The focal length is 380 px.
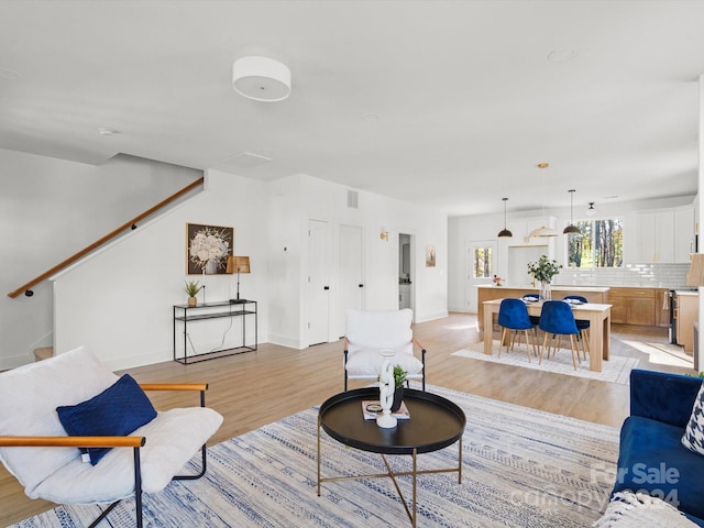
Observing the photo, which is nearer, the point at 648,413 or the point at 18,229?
the point at 648,413

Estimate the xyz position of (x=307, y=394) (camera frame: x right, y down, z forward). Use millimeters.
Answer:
(-448, 1311, 3836)

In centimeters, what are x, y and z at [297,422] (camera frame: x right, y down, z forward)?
(-45, 130, 312)

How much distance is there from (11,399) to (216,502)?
1.12 metres

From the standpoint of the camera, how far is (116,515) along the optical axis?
2.00 m

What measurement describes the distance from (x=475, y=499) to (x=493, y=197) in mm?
6773

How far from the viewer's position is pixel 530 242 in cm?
919

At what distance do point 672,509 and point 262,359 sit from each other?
4.64 metres

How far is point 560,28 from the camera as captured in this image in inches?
91.5

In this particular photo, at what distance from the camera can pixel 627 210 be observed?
27.5 feet

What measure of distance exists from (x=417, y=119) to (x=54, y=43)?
2.90 metres

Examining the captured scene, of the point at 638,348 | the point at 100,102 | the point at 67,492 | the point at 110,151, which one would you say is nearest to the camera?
the point at 67,492

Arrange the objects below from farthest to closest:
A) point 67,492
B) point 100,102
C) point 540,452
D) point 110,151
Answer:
point 110,151
point 100,102
point 540,452
point 67,492

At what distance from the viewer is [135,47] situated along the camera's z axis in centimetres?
254

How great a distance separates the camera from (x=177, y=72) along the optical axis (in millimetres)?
2854

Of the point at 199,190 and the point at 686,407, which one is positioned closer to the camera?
the point at 686,407

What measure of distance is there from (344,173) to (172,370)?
12.0 feet

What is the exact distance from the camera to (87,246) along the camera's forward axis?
5.36m

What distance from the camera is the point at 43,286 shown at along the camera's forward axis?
5.07 metres

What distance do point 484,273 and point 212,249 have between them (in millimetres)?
7311

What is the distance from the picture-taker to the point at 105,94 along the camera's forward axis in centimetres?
321

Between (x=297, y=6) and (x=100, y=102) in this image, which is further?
(x=100, y=102)

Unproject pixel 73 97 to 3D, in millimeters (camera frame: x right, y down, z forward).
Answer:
(-2402, -1435, 3285)
